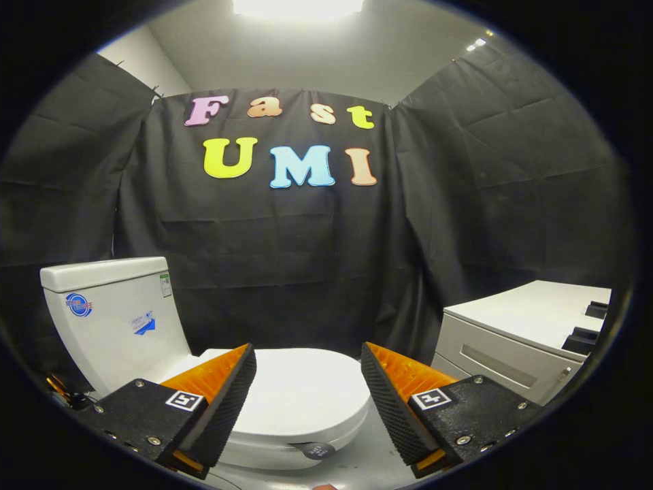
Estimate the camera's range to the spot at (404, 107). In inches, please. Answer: 50.7
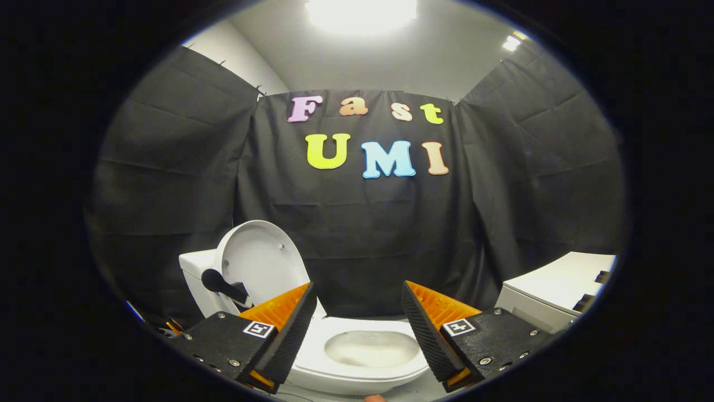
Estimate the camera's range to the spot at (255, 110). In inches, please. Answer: 45.7
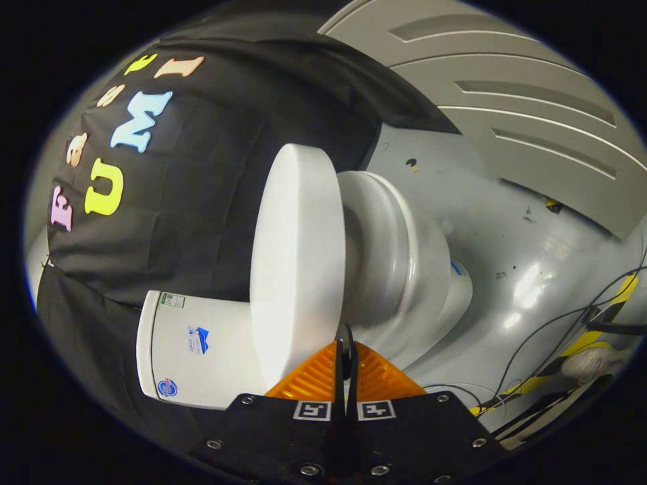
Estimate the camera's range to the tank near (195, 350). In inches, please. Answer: 14.2
